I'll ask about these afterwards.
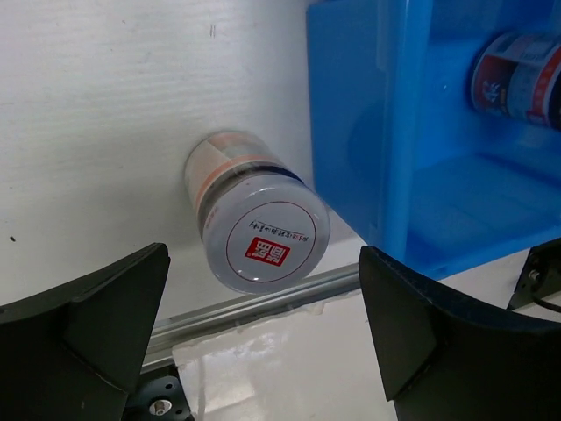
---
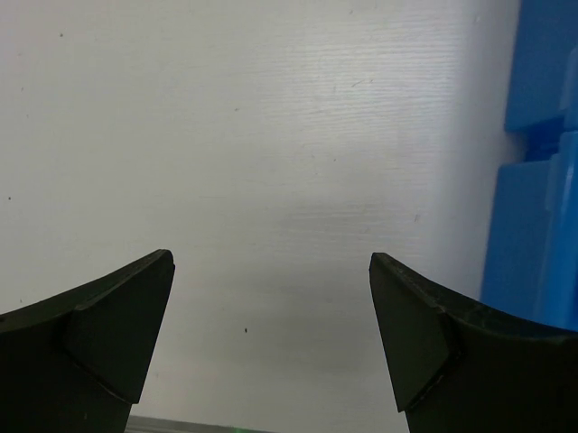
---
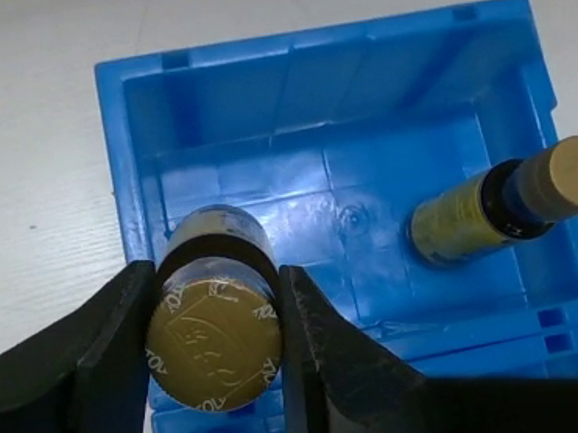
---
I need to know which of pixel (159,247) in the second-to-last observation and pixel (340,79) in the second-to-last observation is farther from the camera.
My answer is pixel (159,247) in the second-to-last observation.
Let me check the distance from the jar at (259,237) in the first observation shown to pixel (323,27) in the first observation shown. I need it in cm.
~12.1 cm
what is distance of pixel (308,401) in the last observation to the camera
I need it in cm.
Roughly 7.8 cm.
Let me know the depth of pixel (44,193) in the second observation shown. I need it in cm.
About 34.2 cm from the camera.
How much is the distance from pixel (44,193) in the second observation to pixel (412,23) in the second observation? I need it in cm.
Estimated: 36.1 cm.
